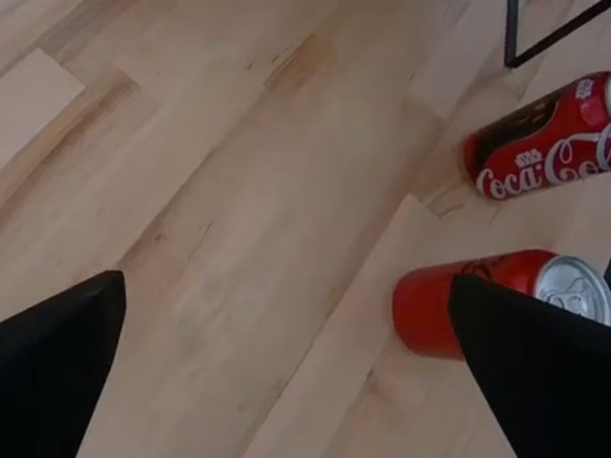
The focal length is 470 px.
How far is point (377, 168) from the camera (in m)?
0.370
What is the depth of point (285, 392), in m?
0.310
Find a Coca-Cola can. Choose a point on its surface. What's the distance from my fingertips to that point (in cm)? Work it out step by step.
Where the fingertips would meet: pixel (291, 295), depth ≈ 11.0 cm
Coca-Cola can: pixel (590, 129), depth ≈ 28.9 cm
Forward = object depth - fingertip depth = 28.9 - 11.0 = 17.9 cm
Right of the fingertips ≈ 20.3 cm
Down from the fingertips ≈ -7.2 cm
Total distance = sqrt(forward^2 + right^2 + down^2) = sqrt(17.9^2 + 20.3^2 + (-7.2)^2) = 28.0 cm
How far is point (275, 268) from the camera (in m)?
0.327
